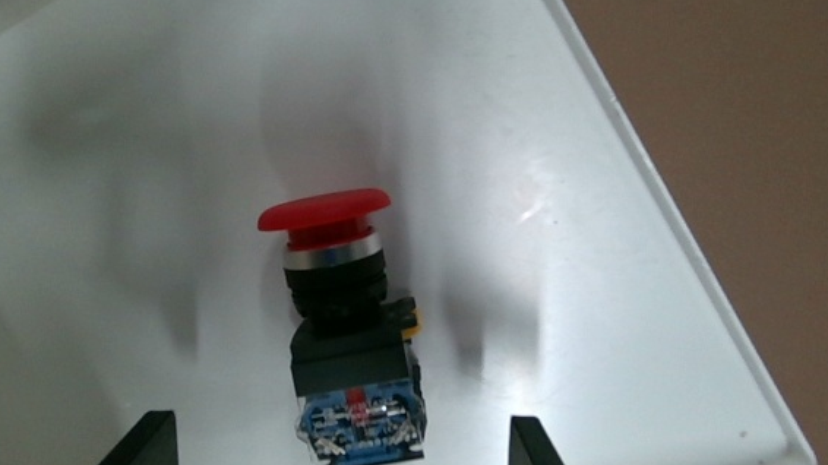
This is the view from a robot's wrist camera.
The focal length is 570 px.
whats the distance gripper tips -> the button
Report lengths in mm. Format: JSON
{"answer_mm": 41}

